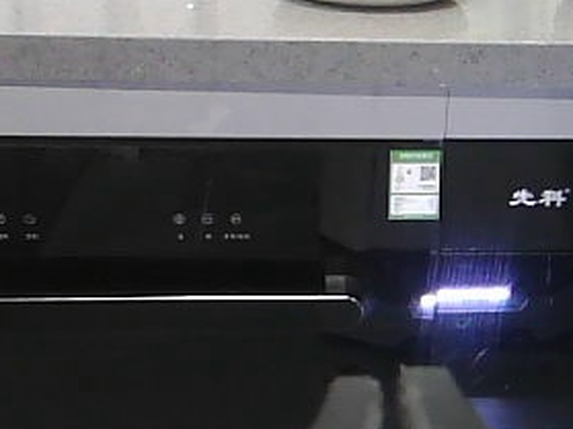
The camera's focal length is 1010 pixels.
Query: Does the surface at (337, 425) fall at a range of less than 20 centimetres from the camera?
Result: yes
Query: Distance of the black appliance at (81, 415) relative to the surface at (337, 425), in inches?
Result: Estimated: 36.0 inches.
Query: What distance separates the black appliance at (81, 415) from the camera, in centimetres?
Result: Looks like 98.0 centimetres.
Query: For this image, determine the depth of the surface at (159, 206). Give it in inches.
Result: Maybe 35.6 inches.
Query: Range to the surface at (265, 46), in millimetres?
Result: 836 millimetres, roughly.
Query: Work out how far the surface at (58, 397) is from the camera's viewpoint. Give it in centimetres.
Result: That's 97.3 centimetres.
